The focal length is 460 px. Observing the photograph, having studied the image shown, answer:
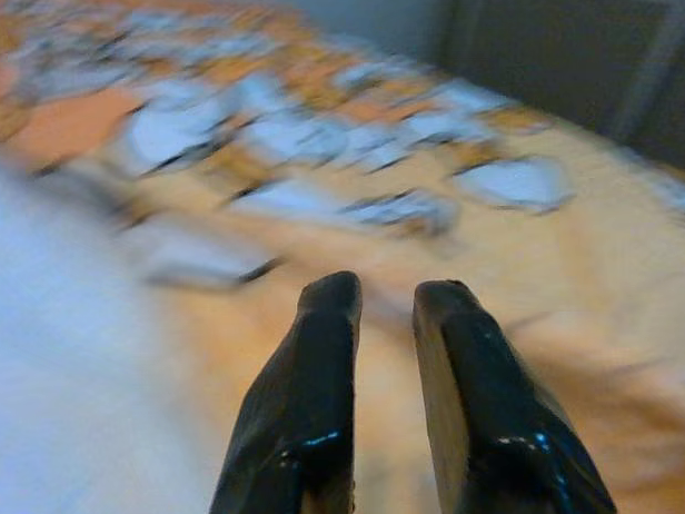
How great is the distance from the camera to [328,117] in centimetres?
55.3

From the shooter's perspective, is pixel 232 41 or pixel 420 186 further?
pixel 232 41

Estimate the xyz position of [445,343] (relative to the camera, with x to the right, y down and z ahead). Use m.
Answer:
(0.016, 0.014, 0.071)

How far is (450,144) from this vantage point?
0.541 metres

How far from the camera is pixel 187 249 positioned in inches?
10.68

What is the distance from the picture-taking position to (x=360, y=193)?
40.1 cm

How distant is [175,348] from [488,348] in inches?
8.44

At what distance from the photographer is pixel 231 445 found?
0.066m

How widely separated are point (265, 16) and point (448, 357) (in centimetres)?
109.5

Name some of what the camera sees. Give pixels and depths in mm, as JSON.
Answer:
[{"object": "blanket", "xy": [568, 280], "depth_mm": 359}]

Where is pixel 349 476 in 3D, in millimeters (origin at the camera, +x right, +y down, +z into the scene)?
(1, 31, 64)

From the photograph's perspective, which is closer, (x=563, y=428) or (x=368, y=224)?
(x=563, y=428)

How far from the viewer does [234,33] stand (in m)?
0.869

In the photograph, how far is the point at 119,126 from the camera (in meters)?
0.390

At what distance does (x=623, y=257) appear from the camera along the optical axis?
404 mm

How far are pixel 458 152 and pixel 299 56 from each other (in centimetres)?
44.0

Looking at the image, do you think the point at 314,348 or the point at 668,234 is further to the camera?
the point at 668,234

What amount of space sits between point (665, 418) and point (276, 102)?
520 millimetres
